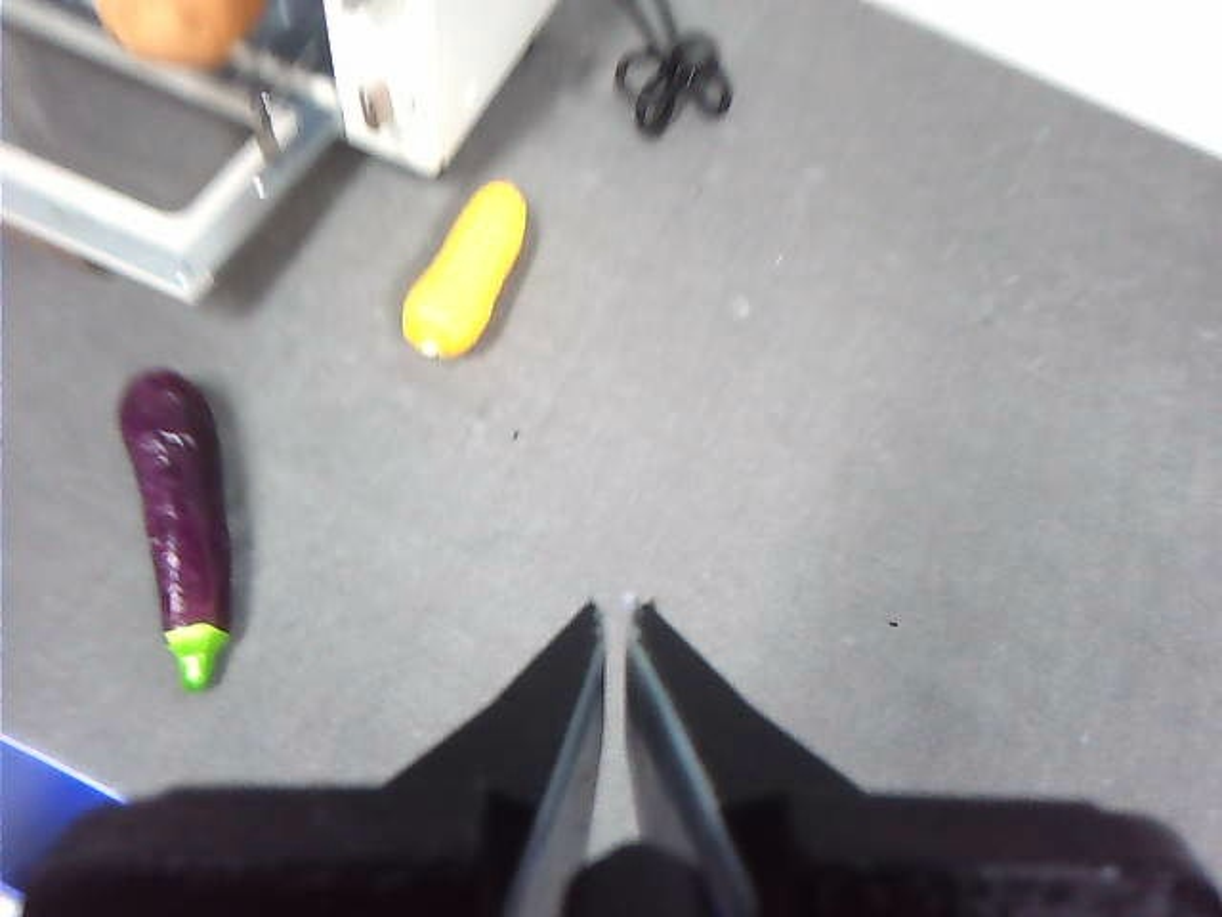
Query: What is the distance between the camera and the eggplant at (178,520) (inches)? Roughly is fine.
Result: 17 inches
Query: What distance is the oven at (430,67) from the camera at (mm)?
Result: 475 millimetres
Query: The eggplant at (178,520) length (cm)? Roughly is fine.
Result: 16 centimetres
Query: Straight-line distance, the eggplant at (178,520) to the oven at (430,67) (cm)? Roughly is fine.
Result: 27 centimetres
